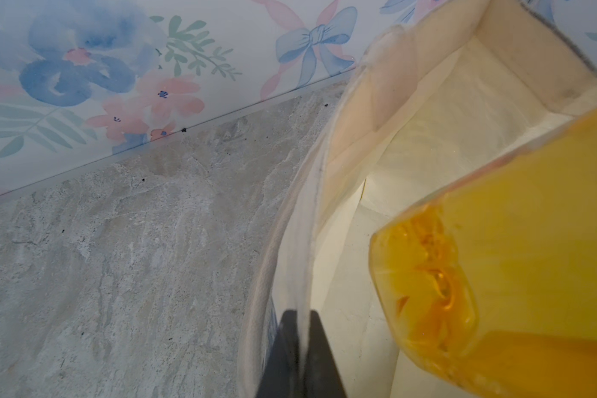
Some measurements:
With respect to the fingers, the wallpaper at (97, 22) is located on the left.
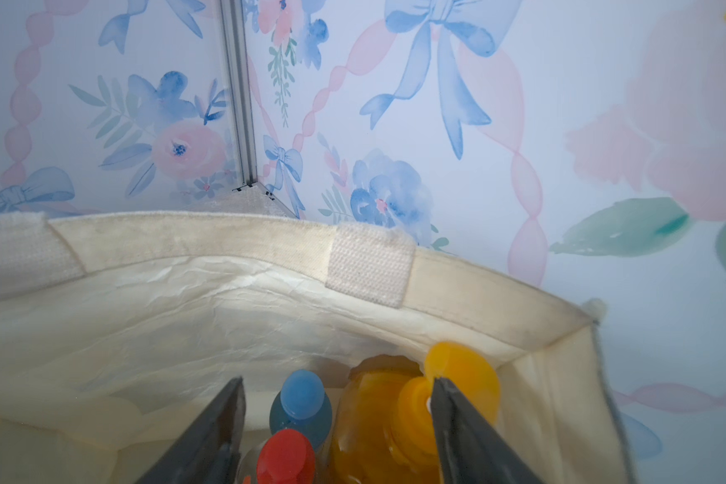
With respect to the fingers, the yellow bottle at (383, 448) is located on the right.
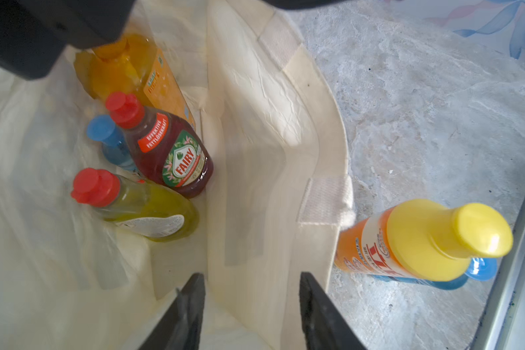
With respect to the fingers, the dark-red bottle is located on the left.
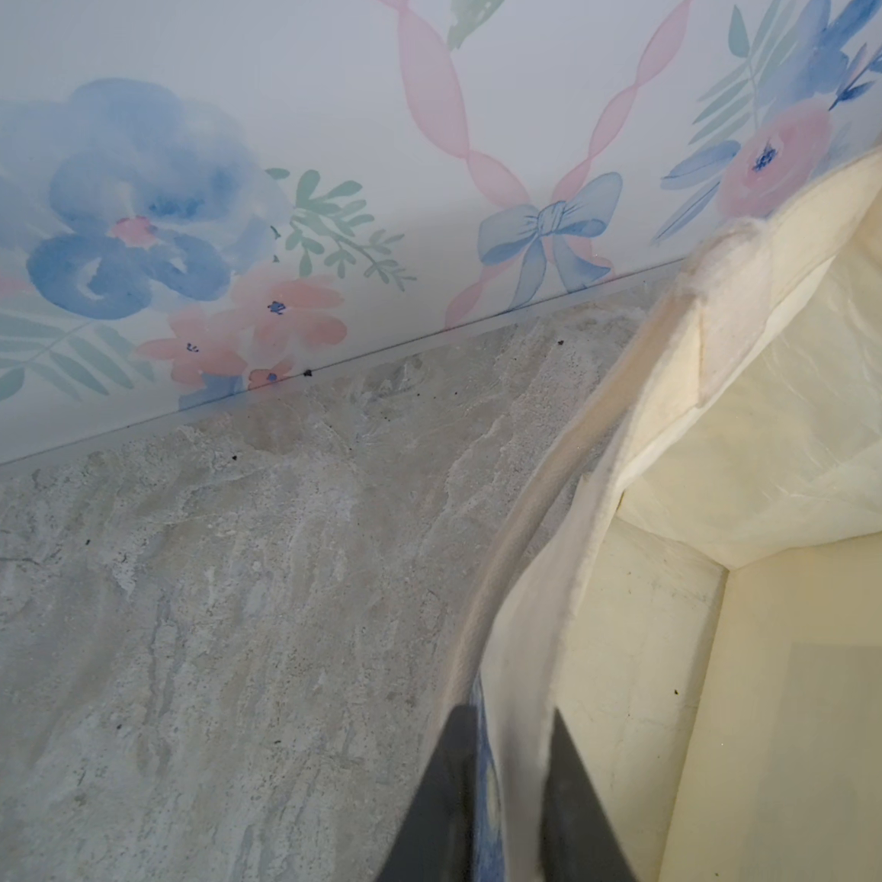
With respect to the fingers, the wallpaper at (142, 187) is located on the left.
